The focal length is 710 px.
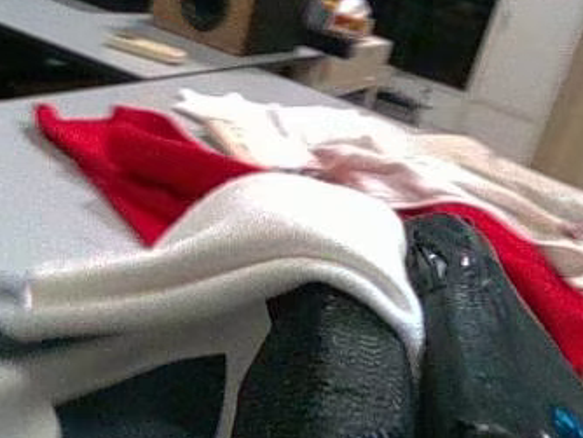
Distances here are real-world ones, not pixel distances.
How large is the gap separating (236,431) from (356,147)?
0.691 metres

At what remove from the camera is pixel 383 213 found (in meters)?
0.087

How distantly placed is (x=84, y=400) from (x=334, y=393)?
0.067 meters

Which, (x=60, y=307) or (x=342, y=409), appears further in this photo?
(x=60, y=307)

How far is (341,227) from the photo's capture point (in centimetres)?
7.9

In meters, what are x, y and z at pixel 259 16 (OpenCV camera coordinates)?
(-0.055, -0.356, 1.229)

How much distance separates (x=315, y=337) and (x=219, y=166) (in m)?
0.531

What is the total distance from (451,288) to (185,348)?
0.142 ft

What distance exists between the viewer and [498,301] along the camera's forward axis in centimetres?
7.2

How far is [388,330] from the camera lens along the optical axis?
69 millimetres

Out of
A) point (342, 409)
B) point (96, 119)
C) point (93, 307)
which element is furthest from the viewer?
point (96, 119)

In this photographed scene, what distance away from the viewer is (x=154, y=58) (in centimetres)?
104.5

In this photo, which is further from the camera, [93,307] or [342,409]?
[93,307]

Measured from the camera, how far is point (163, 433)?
11.2cm

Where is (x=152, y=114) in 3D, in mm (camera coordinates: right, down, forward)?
(-145, -111, 749)

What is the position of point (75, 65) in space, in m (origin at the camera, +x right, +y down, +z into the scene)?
(-0.302, -0.217, 0.998)

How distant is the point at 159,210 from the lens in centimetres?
61.1

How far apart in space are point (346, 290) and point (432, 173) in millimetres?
603

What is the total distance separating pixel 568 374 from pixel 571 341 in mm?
528

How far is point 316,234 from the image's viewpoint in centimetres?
7.7

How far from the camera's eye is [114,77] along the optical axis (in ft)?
3.198

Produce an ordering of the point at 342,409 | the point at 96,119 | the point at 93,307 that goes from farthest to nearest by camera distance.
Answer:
1. the point at 96,119
2. the point at 93,307
3. the point at 342,409
